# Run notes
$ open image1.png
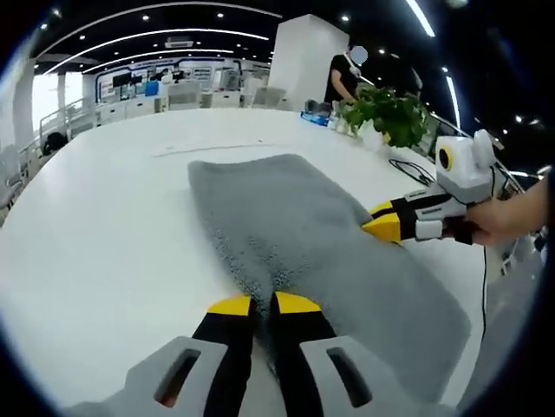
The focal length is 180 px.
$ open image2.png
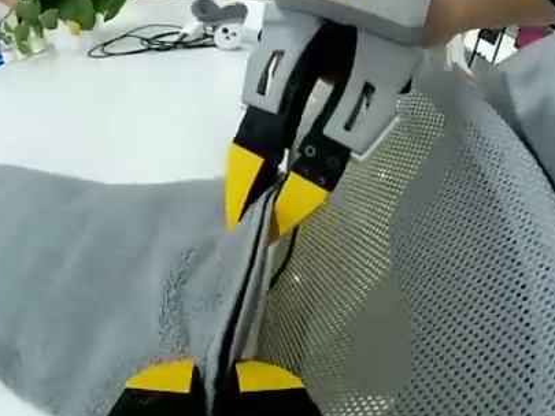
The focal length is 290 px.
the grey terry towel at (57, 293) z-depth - 15cm.
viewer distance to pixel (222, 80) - 44cm.
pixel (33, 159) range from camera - 25cm.
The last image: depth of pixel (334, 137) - 13cm.
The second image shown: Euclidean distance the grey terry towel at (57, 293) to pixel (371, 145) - 21cm.
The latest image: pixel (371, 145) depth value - 13cm.
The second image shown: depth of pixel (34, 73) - 43cm.
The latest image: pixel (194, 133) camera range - 32cm.
